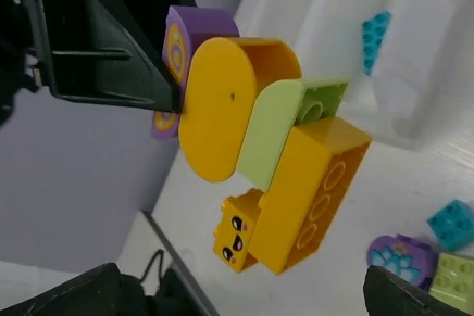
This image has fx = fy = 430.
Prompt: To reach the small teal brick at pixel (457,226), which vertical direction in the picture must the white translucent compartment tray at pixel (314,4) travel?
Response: down

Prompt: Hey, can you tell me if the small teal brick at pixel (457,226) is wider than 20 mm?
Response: yes

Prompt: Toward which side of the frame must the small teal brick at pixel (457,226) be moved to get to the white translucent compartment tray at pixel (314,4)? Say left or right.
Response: left

